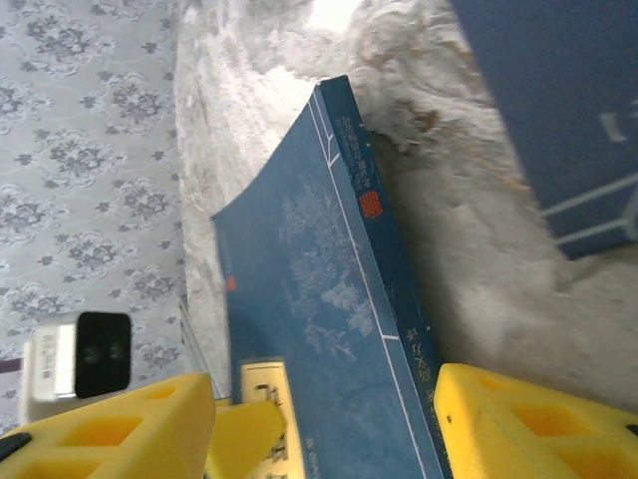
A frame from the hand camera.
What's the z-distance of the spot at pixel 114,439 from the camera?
0.073 m
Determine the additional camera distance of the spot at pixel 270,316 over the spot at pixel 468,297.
0.077 m
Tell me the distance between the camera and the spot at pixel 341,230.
0.112 m
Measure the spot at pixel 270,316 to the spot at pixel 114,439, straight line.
0.104 m
